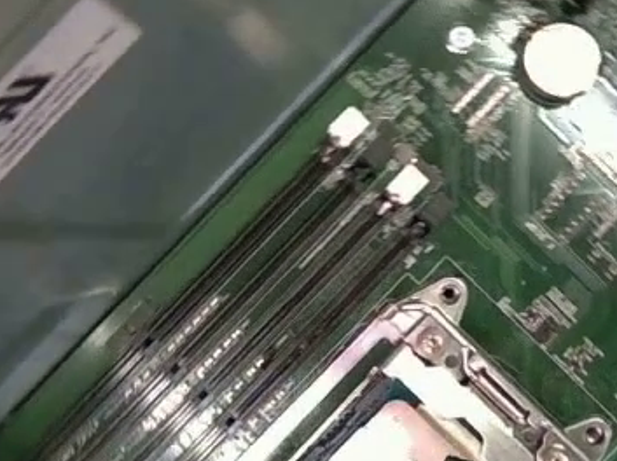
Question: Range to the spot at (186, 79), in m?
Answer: about 0.114 m

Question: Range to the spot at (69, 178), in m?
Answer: about 0.110 m

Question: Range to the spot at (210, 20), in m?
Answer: about 0.103 m

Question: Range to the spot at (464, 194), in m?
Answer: about 0.188 m

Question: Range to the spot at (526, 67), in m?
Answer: about 0.182 m

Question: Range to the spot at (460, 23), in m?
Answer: about 0.188 m

